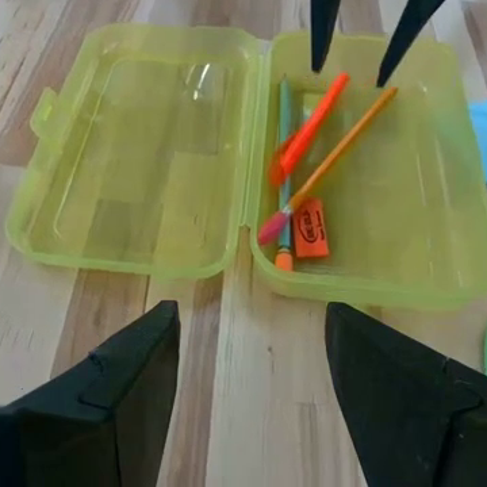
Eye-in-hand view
<question>If y coordinates were measured upward from the bottom edge of the photo, which of the orange pencil at (342, 140) or the small orange eraser at (311, 230) would have the smaller y?</question>
<answer>the small orange eraser</answer>
<question>Would pushing the orange-red pen at (311, 125) toward the gripper mean moving it leftward in the camera's view?</question>
<answer>yes</answer>
<question>If only the small orange eraser at (311, 230) can be moved, which way, right or left, should it go in the camera image to line up with the gripper?</question>
<answer>left</answer>
<question>Hand placement for shoving the orange pencil at (342, 140) away from the gripper: left or right side of it, from the camera's view?</question>
<answer>left</answer>
<question>If a tag for the gripper must sit beside it facing away from the small orange eraser at (311, 230), should it go on the gripper's left or right side?</question>
<answer>left</answer>
